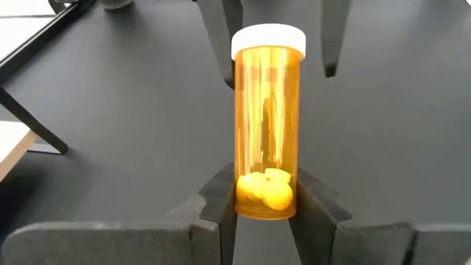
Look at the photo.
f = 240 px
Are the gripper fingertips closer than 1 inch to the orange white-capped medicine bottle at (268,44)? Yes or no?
no

